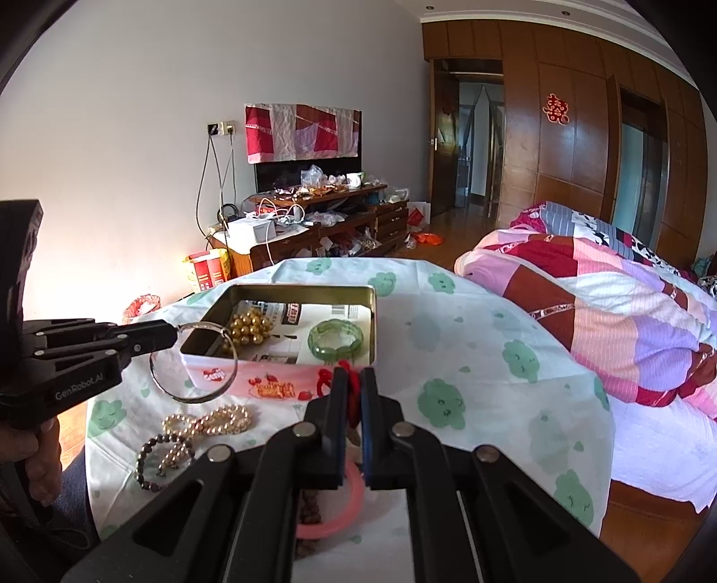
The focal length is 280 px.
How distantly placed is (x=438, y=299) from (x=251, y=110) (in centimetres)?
141.3

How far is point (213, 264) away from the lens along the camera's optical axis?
1.28 metres

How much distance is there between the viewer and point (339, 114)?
5.096ft

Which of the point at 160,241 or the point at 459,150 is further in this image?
the point at 459,150

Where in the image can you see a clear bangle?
(193, 361)

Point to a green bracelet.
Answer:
(334, 340)

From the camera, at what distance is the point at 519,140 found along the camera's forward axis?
6.835 feet

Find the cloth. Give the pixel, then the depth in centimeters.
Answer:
(470,358), 28.4 centimeters

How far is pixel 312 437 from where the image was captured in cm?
7.4

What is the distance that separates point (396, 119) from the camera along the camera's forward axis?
2195 millimetres

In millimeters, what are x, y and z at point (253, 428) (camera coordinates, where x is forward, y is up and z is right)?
(218, -110, -86)

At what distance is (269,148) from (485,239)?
1.21 m

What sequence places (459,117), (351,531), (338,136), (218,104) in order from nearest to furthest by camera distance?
(351,531)
(218,104)
(338,136)
(459,117)

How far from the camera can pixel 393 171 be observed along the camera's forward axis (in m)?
2.43

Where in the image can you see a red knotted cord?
(353,394)

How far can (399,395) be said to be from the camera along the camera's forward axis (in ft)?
0.83

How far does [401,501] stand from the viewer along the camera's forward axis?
0.16 m

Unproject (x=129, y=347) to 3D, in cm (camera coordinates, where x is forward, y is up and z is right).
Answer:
(12.4, -2.5, -13.1)

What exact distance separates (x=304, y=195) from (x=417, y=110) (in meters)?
2.02

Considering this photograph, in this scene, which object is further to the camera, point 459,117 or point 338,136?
point 459,117

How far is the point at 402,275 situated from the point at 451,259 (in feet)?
5.99
